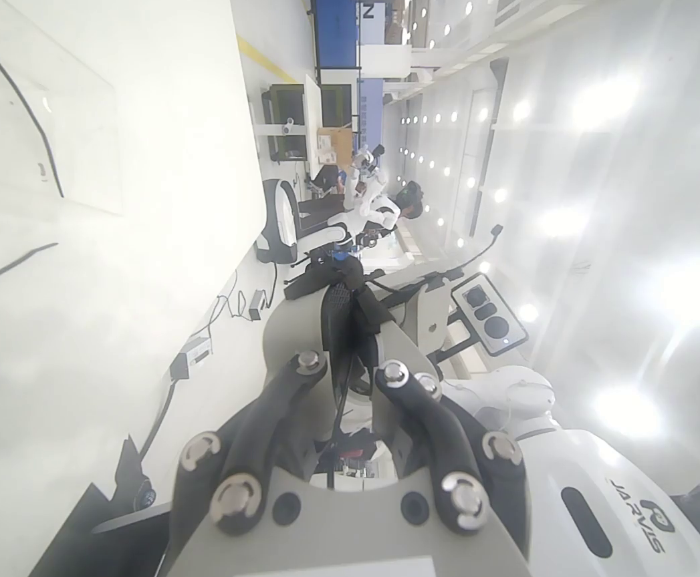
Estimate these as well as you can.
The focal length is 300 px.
(1) In three-dimensional space, how far apart are the surface at (7, 41) and the surface at (699, 233)?
Options: 2.05 m | 4.21 m
Solution: 4.21 m
(2) how far is it the surface at (436, 241) to the surface at (599, 57)
Options: 5.79 m | 3.68 m
Solution: 3.68 m
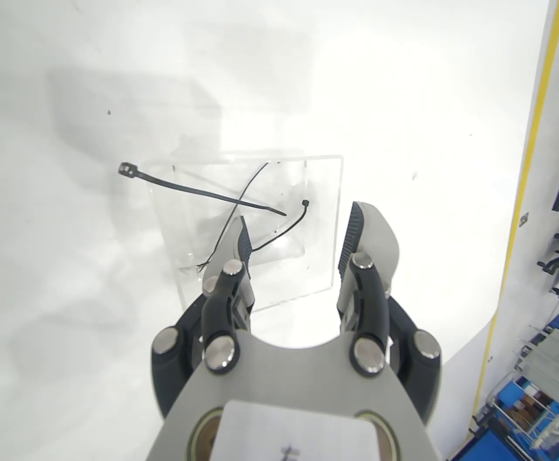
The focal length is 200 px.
(3) In three-dimensional space, how far apart are the surface at (416, 234) and the surface at (484, 41)?
Options: 0.19 m | 0.30 m | 0.49 m
Solution: 0.19 m
(4) how far is it the surface at (501, 186) to the surface at (315, 327)
Options: 0.30 m | 0.14 m
Solution: 0.30 m
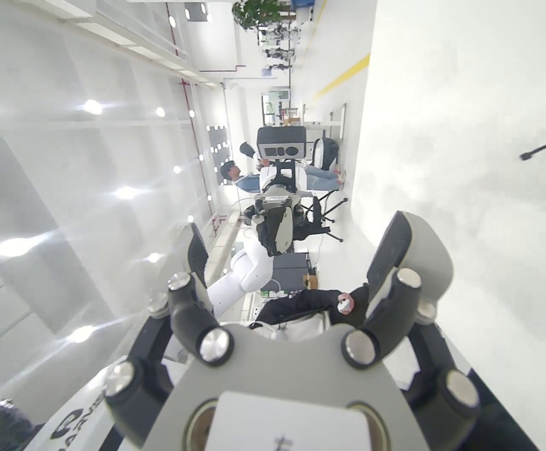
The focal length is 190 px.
(5) In three-dimensional space, how far apart are the surface at (186, 91) and the surface at (157, 74)?
Options: 1.86 m | 0.93 m
Solution: 0.93 m
(6) how far is it the surface at (343, 215) to the surface at (88, 241)
Options: 2.11 m | 4.16 m
Solution: 4.16 m
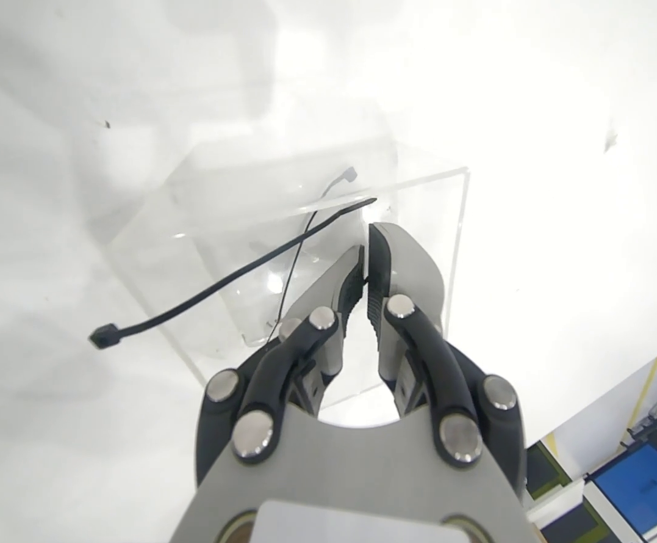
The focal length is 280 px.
(7) In three-dimensional space, how far apart are the surface at (582, 154) and the surface at (244, 462)?
Options: 0.12 m | 0.33 m | 0.20 m
Solution: 0.20 m
(8) how far is it the surface at (634, 473) to the surface at (271, 245)
Options: 6.05 m | 8.80 m
Solution: 6.05 m
